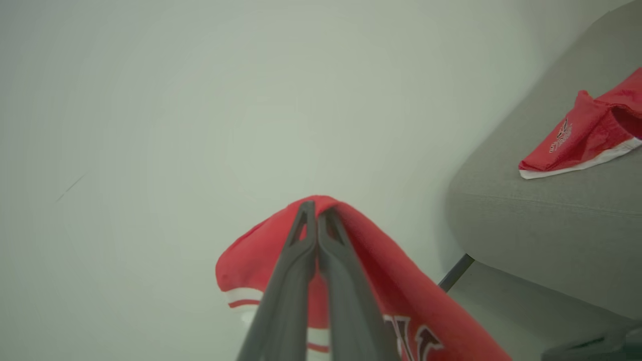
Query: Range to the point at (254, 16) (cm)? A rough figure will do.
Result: The camera is 45 cm from the point at (254, 16).
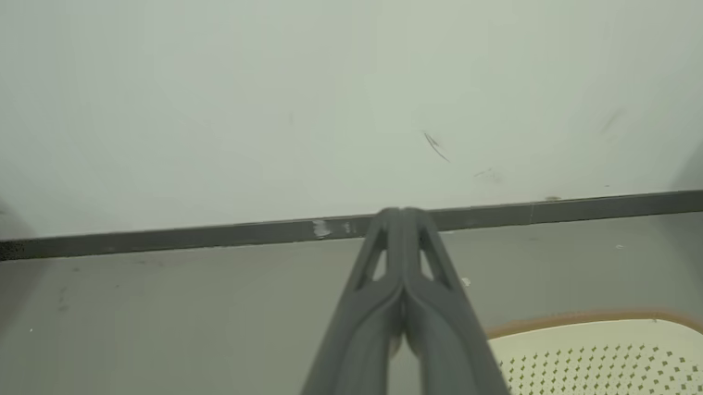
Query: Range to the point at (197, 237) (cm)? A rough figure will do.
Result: The camera is 79 cm from the point at (197, 237).
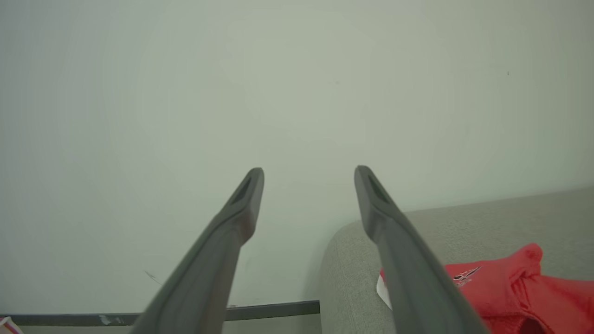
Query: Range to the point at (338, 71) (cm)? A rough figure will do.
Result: The camera is 40 cm from the point at (338, 71).
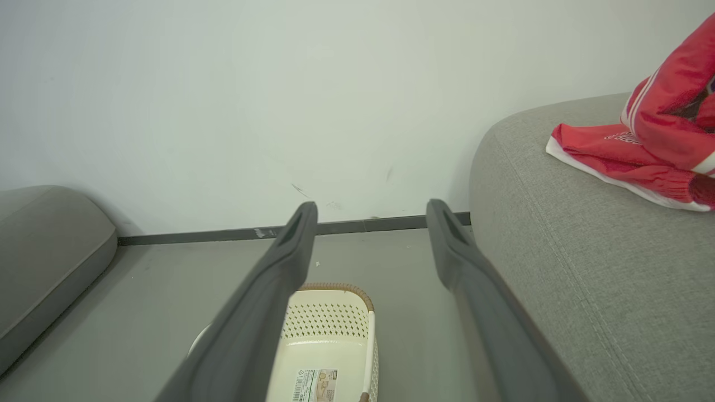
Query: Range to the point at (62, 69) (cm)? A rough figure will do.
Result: The camera is 64 cm from the point at (62, 69).
